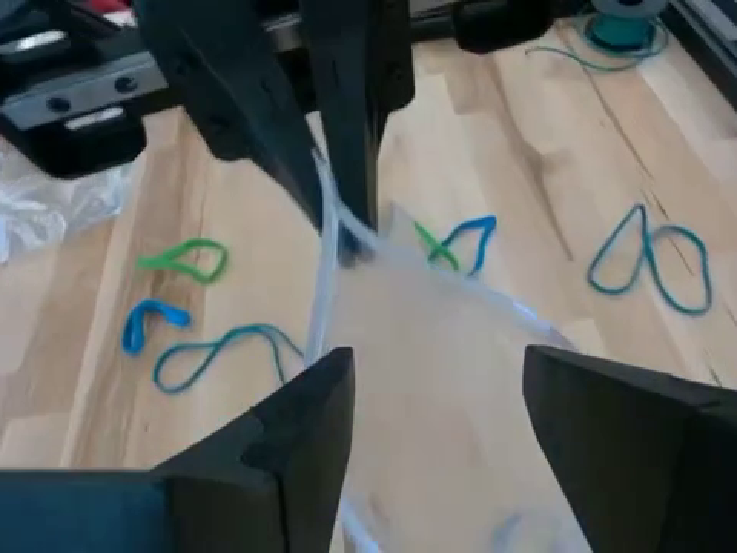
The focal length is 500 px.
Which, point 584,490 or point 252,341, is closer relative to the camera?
point 584,490

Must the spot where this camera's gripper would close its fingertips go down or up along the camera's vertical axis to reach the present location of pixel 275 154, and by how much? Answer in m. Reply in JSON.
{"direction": "up", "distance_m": 0.049}

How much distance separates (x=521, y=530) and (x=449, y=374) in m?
0.096

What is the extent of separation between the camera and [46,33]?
14.1cm

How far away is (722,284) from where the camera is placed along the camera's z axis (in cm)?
31.7

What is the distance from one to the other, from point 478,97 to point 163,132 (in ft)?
1.000

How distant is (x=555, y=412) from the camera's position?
0.085 metres

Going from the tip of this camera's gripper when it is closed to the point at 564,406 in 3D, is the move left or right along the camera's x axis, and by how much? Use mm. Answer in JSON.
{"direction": "right", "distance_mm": 17}

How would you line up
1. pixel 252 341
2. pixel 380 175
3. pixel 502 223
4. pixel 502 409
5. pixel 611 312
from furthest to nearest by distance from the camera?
pixel 380 175
pixel 502 223
pixel 252 341
pixel 611 312
pixel 502 409

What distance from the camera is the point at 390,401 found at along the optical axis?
31.0 cm

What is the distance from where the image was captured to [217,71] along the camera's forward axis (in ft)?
0.420

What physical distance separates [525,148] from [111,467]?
38.2 centimetres

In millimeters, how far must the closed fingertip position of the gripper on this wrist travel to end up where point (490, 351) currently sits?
220

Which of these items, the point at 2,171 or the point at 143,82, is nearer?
the point at 143,82

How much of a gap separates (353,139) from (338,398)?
63mm

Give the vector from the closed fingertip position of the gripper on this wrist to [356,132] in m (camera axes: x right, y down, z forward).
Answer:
(-0.019, -0.054, 0.012)

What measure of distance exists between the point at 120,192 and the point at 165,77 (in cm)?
35.4

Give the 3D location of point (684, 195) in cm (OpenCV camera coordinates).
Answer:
(23.8, -6.1, 36.1)

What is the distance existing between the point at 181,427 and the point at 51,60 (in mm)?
236

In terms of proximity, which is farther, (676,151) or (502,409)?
(676,151)

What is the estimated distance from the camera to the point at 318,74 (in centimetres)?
12.5

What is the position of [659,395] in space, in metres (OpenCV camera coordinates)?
(0.039, 0.016, 0.064)

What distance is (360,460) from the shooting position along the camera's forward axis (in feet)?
0.959

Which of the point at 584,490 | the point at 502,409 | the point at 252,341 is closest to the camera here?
the point at 584,490

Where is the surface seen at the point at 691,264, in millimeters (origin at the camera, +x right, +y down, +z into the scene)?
(222, -8, 329)

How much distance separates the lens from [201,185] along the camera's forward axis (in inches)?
17.50

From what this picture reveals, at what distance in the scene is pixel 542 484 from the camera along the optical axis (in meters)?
0.269
